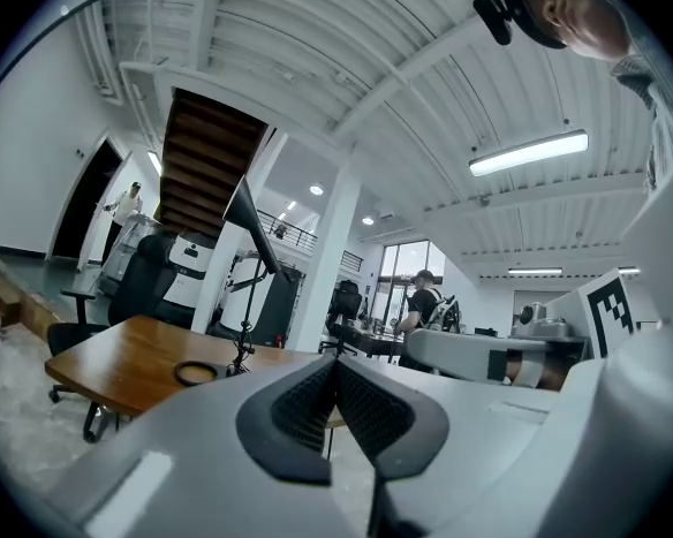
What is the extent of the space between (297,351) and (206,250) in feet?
5.450

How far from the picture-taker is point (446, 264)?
19.199 ft

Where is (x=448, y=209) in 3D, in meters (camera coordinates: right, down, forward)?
(1.742, -0.938, 2.355)

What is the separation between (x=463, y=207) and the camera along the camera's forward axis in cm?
216.2

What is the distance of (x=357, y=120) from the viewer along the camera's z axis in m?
1.373

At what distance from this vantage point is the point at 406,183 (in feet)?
7.365

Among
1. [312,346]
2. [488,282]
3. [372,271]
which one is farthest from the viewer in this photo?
[372,271]

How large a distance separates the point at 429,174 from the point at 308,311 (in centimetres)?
223.0

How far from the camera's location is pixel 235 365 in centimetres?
48.6

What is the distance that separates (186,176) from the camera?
6.212 feet

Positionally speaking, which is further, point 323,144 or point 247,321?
point 323,144

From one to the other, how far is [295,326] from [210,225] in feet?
8.318

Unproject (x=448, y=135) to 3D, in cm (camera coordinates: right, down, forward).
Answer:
(111.5, -133.9, 130.2)

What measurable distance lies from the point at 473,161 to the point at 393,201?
4.002 ft

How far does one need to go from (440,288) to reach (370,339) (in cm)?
550.4

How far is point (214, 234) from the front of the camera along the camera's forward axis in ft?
8.900

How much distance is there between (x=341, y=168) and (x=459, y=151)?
1.348 meters

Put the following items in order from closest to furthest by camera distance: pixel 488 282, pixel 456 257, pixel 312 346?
pixel 312 346 → pixel 456 257 → pixel 488 282

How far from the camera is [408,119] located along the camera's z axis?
136.0 cm

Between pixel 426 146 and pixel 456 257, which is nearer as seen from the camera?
pixel 426 146

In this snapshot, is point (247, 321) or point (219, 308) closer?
point (247, 321)

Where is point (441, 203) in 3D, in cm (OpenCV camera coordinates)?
(164.8, -103.5, 239.1)

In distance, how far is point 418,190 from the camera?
2.298 metres
